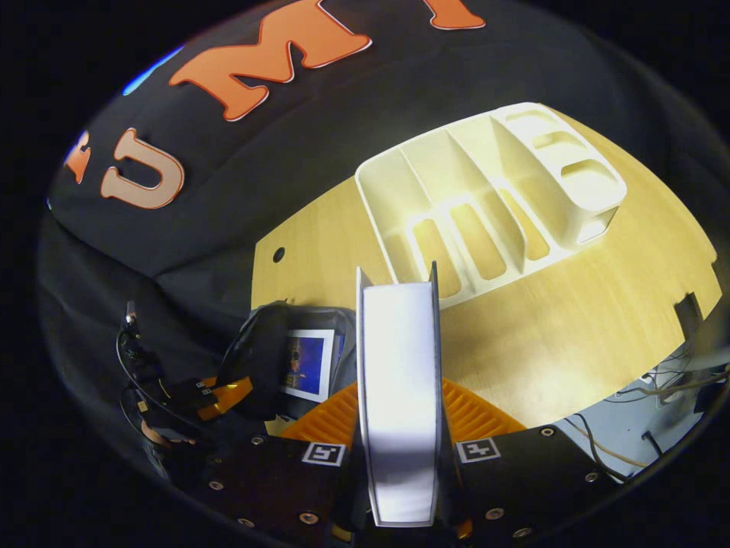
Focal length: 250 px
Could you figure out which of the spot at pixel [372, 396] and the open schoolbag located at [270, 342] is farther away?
the open schoolbag located at [270, 342]
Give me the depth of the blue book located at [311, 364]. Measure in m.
0.450 m
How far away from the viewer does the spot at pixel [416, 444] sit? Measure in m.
0.087 m
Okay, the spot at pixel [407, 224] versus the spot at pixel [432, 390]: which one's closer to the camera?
the spot at pixel [432, 390]
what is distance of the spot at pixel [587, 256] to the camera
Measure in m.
0.260 m
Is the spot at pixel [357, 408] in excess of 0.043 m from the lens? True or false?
true
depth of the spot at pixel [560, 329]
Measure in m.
0.256 m
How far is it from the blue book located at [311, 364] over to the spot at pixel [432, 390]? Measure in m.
0.402 m
